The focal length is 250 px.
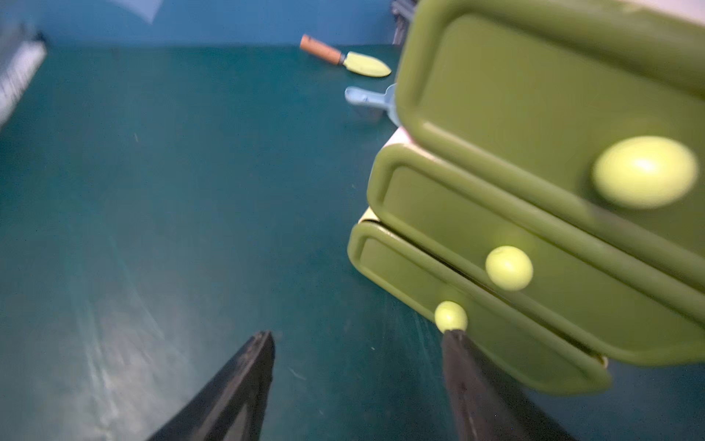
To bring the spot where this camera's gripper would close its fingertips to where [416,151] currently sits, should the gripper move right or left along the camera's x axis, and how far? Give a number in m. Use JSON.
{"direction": "right", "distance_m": 0.033}

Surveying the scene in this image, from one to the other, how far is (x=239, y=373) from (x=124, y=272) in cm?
22.3

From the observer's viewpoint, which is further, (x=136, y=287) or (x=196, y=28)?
(x=196, y=28)

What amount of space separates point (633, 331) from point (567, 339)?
0.041 m

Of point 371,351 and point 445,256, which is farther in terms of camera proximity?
point 371,351

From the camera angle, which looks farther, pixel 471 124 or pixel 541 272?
pixel 541 272

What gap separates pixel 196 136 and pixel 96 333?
242mm

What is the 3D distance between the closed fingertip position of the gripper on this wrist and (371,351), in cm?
13.5

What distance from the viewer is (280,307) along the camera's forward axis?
0.736 ft

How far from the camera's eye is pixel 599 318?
140 mm

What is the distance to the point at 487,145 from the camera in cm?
12.0

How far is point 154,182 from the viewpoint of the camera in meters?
0.284

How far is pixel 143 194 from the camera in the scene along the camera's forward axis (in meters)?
0.271

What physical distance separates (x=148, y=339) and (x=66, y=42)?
0.576 metres

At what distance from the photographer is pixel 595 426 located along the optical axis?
0.210m

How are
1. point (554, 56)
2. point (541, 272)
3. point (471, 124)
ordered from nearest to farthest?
point (554, 56)
point (471, 124)
point (541, 272)

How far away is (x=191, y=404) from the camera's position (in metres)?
0.062

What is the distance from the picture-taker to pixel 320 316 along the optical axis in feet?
0.738

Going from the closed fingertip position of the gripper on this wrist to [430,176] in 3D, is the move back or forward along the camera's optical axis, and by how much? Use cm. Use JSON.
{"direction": "forward", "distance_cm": 5.0}

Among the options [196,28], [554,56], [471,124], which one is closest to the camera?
[554,56]

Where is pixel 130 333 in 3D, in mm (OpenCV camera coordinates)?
(-172, 86, 193)

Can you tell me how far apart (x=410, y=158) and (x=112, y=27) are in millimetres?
635

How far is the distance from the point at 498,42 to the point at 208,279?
0.260 metres

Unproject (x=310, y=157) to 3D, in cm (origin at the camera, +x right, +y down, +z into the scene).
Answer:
(-5.7, -7.8, 35.4)

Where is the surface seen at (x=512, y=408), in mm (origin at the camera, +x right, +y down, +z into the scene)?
(40, 45, 61)

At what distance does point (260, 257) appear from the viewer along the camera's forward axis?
0.249 m

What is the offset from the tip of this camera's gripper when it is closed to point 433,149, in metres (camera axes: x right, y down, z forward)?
(0.040, -0.084, 0.040)
